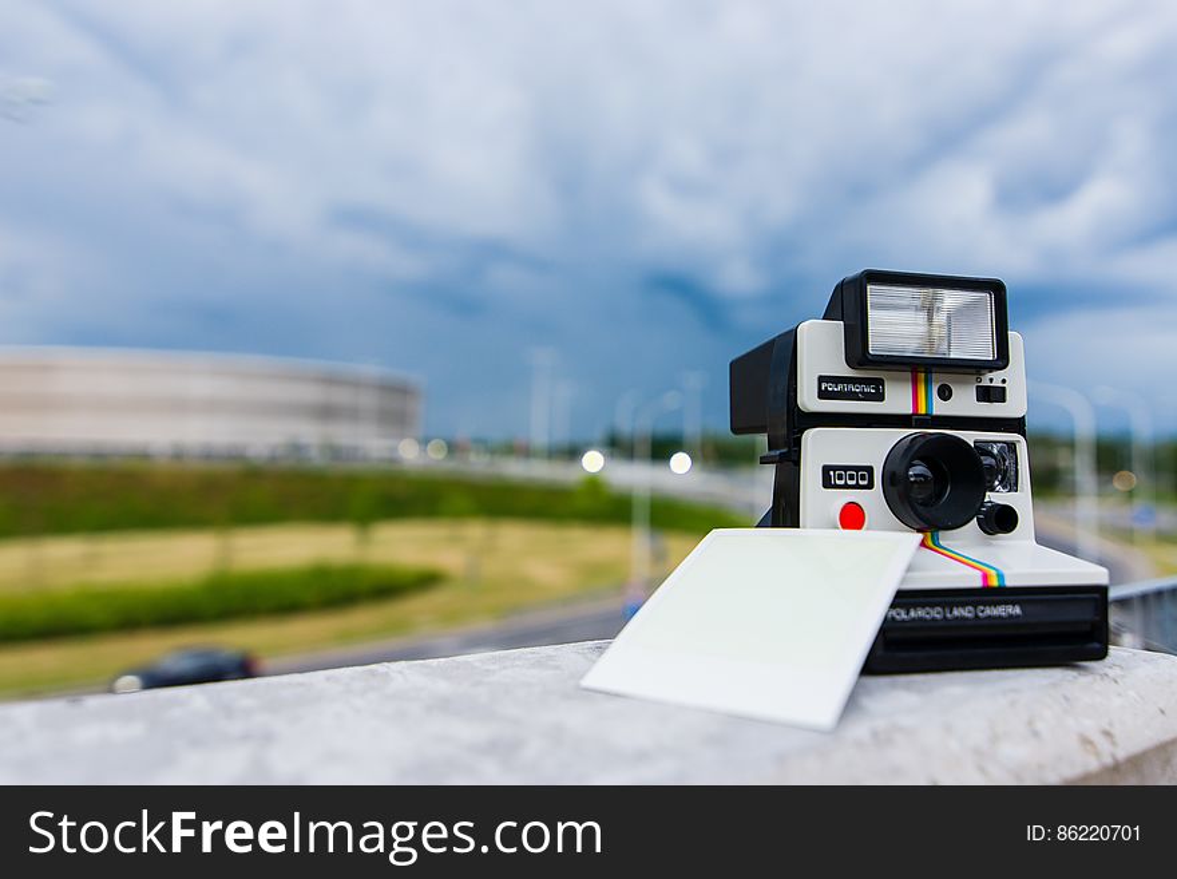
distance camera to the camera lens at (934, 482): 16.6 inches
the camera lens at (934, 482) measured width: 1.8 inches
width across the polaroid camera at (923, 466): 4.9 inches
